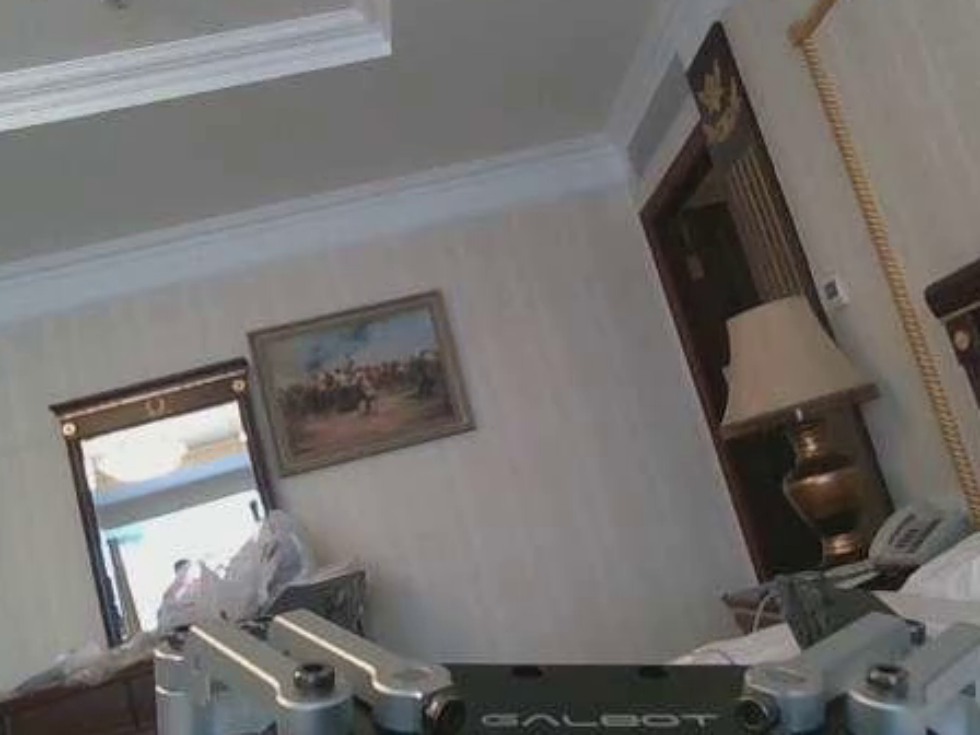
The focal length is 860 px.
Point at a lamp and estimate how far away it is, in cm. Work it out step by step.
Position in the image: (788, 375)
Endpoints: (728, 321), (863, 493)
Size in the image = √((863 − 728)² + (493 − 321)²) = 219 px
Physical size ≈ 58.5 cm
Depth = focal length × physical size ÷ size in the image = 860 × 58.5 ÷ 219 = 229.7 cm
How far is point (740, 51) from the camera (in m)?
2.607
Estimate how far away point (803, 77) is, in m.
2.315
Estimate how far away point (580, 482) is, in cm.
354.0
